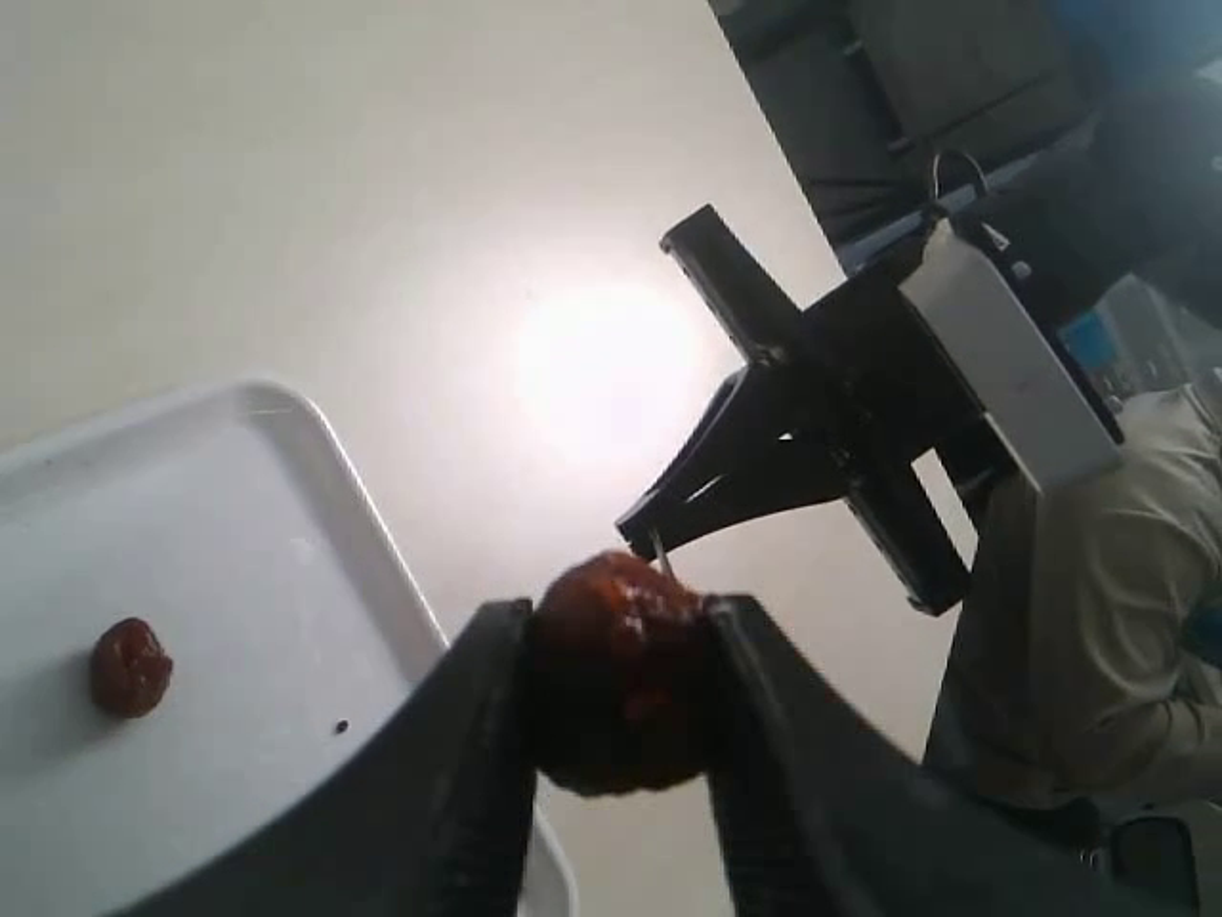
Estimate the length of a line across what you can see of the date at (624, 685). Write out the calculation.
True size ≈ 2.8 cm
Endpoints: (622, 552), (626, 793)
Size in pixels = √((626 - 622)² + (793 - 552)²) = 241 px
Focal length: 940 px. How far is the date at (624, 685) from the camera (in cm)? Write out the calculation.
Depth = focal length · true size / size in pixels = 940 · 2.8 / 241 = 10.9 cm
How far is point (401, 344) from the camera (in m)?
0.426
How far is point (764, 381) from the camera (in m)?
0.273
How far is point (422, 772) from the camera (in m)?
0.078
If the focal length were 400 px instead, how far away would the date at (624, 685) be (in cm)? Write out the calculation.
Depth = focal length · true size / size in pixels = 400 · 2.8 / 241 = 4.6 cm
